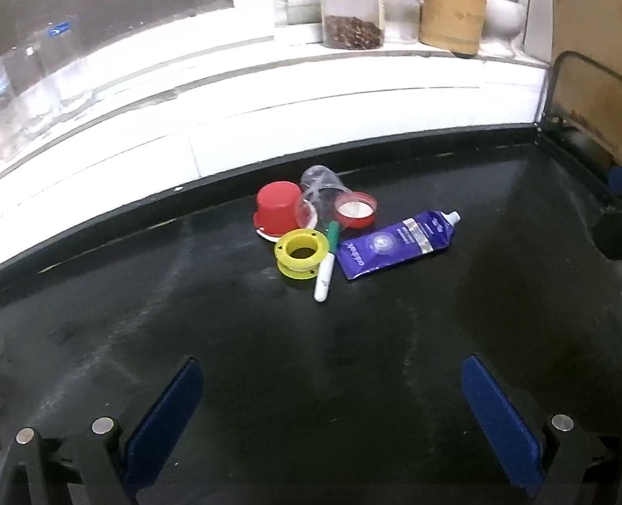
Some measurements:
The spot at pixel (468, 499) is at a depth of 167 millimeters.
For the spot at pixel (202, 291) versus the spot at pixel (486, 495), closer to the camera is the spot at pixel (486, 495).
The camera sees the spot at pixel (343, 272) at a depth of 332 millimeters.
